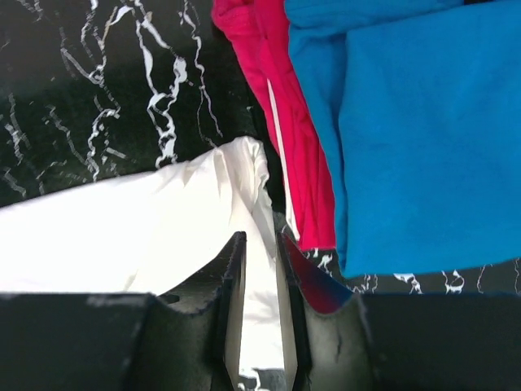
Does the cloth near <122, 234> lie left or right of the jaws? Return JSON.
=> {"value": "left"}
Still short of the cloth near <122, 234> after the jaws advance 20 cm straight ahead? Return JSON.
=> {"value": false}
